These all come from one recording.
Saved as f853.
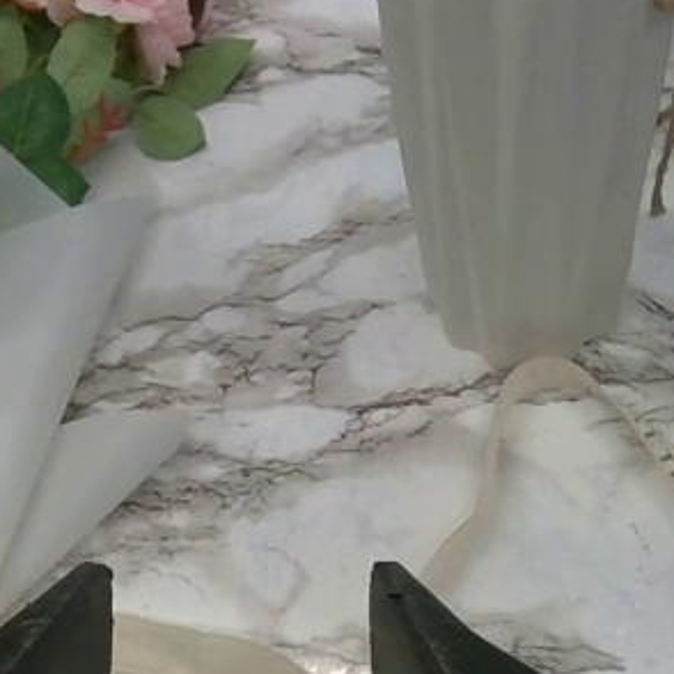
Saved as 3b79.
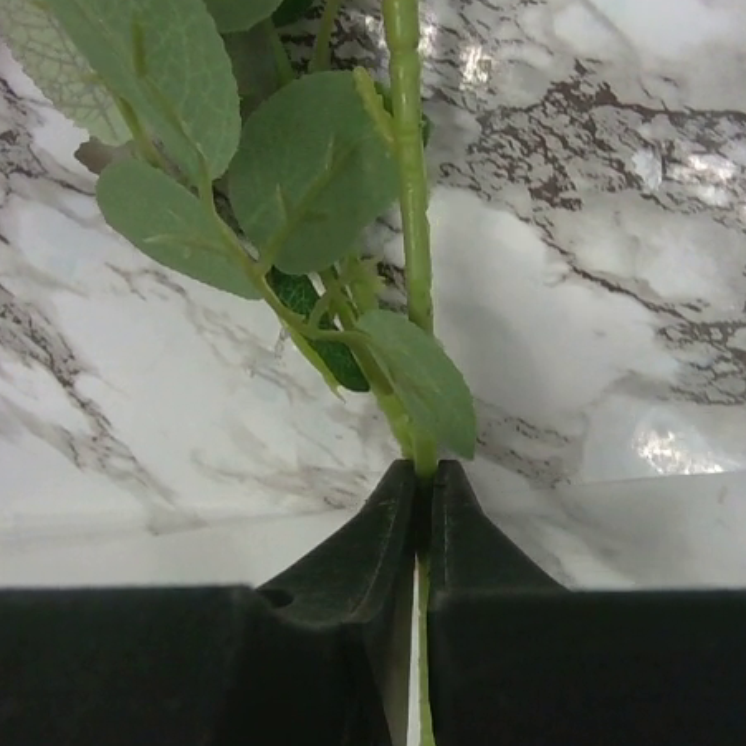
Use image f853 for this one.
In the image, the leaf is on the left.
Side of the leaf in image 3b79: left.
